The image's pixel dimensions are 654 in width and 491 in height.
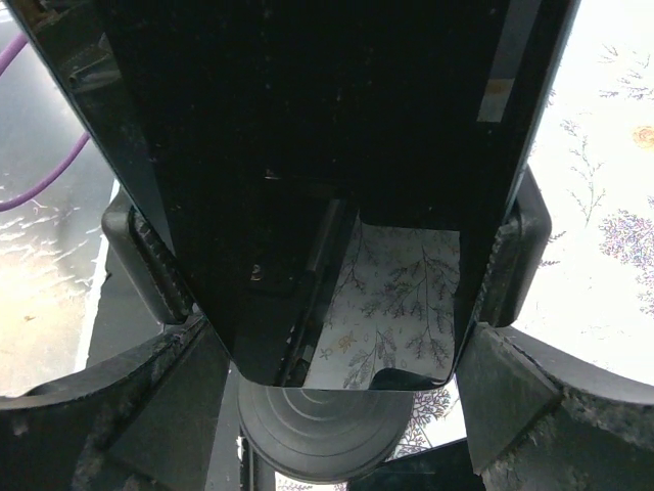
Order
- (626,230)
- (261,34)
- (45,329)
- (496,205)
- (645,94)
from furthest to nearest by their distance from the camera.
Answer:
(645,94) → (45,329) → (626,230) → (496,205) → (261,34)

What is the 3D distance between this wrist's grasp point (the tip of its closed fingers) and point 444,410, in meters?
0.17

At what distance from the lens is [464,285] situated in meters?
0.10

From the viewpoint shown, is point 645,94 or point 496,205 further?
point 645,94

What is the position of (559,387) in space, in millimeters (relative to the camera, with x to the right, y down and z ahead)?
(39, 24, 72)

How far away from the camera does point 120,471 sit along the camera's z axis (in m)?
0.07

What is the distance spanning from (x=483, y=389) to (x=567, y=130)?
1.142ft

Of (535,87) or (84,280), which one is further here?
(84,280)

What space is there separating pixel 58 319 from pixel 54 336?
1.4 cm

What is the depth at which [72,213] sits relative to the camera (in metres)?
0.42

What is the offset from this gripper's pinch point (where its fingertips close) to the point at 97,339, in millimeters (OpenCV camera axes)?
(-179, 51, 192)

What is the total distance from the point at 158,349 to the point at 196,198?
0.04 metres

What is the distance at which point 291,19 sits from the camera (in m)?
0.06

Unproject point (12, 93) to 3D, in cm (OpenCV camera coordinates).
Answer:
(-38.1, -18.4, 54.6)

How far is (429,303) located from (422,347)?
0.73 inches

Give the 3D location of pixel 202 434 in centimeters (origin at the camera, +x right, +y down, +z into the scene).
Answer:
(-3.2, 4.9, 11.5)

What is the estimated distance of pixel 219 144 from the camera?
0.08 meters

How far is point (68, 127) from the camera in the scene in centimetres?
49.2

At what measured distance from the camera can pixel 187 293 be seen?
0.366ft

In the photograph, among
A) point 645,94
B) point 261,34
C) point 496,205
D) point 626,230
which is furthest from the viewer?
point 645,94

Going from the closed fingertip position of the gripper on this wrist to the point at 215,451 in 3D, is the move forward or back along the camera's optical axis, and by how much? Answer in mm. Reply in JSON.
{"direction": "forward", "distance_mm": 135}

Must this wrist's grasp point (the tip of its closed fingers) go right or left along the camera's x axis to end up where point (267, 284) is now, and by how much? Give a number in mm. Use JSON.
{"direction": "left", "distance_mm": 19}

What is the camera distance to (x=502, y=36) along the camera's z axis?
0.06m

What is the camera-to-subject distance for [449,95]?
0.07m

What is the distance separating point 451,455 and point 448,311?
18.7 centimetres

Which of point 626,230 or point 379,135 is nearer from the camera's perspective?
point 379,135

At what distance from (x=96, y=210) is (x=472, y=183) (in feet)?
1.35
